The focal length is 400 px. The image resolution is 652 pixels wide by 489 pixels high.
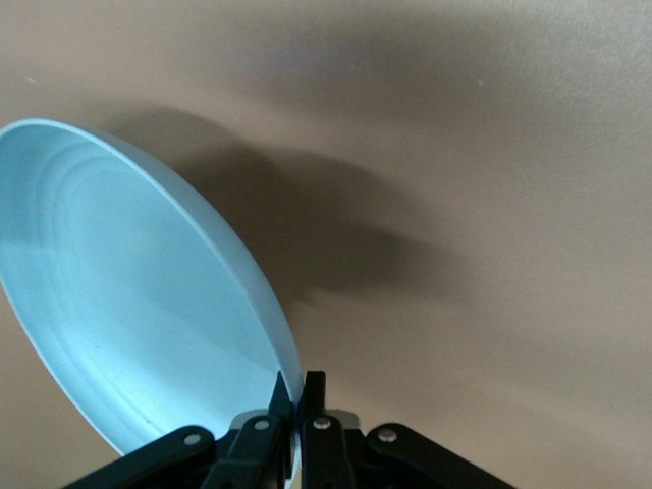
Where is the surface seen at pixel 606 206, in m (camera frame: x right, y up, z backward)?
(0.115, 0.017, -0.162)

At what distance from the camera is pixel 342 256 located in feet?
0.701

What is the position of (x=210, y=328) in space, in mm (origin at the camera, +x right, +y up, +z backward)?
(-54, -38, -180)

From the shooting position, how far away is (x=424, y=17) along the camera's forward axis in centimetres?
15.3

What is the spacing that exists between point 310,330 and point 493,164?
14.2 centimetres

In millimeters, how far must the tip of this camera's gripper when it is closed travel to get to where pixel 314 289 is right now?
74

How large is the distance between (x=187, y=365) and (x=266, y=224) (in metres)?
0.083

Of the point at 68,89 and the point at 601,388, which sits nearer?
the point at 601,388

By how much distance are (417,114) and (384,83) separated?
0.064 ft

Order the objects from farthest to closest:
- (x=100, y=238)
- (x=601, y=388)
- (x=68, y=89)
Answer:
(x=68, y=89)
(x=601, y=388)
(x=100, y=238)

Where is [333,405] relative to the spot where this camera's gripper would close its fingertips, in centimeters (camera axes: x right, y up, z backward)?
(1.4, -5.0, -10.5)

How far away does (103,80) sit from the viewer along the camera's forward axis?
0.695ft

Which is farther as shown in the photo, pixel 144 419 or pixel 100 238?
pixel 144 419

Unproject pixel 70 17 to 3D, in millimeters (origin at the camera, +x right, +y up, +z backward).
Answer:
(-133, 117, -201)

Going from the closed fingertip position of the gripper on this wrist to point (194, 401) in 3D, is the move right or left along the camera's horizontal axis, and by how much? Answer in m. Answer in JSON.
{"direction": "left", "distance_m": 0.059}

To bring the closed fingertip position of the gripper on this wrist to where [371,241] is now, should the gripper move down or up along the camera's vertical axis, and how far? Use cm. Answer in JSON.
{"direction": "up", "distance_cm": 6.2}

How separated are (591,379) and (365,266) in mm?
129

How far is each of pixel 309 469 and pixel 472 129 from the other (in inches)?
5.57

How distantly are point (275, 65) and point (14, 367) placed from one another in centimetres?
42.4

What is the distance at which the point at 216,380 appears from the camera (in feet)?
0.629

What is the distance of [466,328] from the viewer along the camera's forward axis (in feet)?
0.687

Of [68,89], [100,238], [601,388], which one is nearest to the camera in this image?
[100,238]

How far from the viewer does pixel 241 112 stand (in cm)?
19.5

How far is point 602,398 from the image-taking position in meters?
0.203

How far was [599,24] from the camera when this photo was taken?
137 mm

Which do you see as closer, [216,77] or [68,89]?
[216,77]

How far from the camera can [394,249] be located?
202 mm
